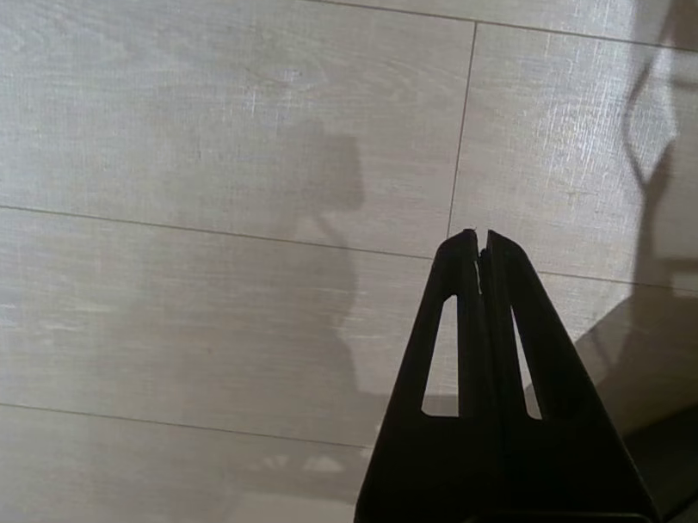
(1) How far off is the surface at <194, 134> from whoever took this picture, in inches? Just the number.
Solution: 19.5
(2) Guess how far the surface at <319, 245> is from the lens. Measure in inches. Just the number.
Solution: 19.8
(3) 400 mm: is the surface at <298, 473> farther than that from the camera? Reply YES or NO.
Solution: YES
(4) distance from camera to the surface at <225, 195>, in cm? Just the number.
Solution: 50.5
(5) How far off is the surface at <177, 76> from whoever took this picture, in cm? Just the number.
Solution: 48.4
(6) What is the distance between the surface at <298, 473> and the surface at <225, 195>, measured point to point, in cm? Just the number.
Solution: 28.1
